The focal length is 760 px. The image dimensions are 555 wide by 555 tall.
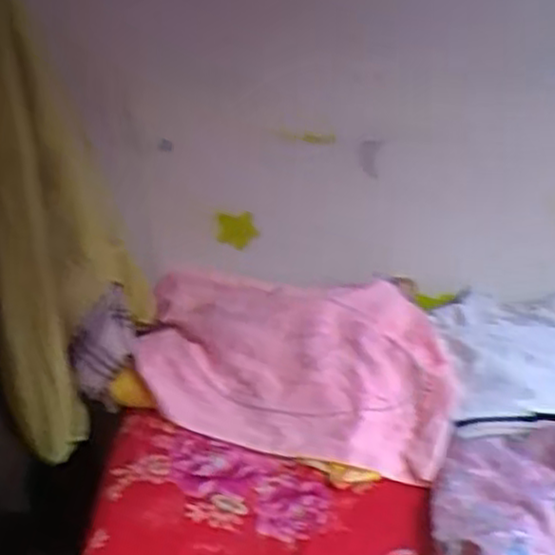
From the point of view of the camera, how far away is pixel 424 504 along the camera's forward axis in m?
1.152

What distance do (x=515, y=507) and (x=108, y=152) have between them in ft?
2.920

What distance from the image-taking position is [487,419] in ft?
4.089

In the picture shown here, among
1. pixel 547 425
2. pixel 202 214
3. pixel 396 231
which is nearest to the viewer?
pixel 547 425

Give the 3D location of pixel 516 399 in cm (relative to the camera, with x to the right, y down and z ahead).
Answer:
(40.1, 20.5, 126.7)

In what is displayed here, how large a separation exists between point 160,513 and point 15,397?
1.151 ft

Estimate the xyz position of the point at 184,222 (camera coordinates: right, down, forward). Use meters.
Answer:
(-0.172, -0.102, 1.424)

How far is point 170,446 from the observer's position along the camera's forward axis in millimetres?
1265

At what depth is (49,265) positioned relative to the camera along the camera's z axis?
1.217 metres

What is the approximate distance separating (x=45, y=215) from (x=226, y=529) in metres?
0.555

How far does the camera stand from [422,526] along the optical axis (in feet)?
3.650

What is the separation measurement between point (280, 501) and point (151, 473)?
209 millimetres

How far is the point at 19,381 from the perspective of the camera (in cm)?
128.0

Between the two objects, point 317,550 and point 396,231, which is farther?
point 396,231

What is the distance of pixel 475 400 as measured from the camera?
4.206ft

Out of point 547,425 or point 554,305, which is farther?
point 554,305

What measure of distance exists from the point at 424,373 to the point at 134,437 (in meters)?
0.504

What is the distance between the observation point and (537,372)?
4.251 feet

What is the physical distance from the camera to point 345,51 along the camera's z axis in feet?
3.832

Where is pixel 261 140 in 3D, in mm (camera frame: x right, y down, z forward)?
(-31, -271, 1511)

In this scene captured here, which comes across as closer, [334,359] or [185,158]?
[334,359]

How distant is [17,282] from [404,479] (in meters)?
0.693

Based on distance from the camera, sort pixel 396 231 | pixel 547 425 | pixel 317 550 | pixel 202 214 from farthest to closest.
1. pixel 396 231
2. pixel 202 214
3. pixel 547 425
4. pixel 317 550
